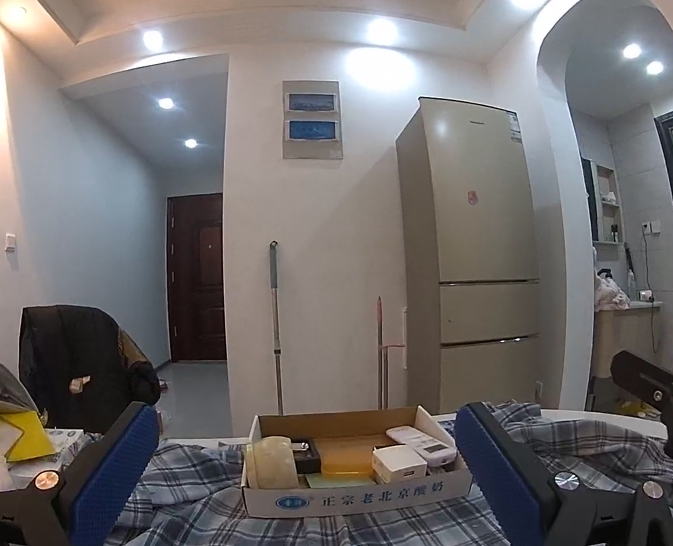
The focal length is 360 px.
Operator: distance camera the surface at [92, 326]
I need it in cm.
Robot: 120.8 centimeters from the camera.
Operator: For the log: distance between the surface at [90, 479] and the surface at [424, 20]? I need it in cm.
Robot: Straight line: 228.9 centimeters.
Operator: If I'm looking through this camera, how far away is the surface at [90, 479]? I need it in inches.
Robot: The depth is 2.4 inches.
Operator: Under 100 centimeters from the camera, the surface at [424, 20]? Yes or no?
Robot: no
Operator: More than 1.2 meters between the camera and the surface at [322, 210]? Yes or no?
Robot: yes
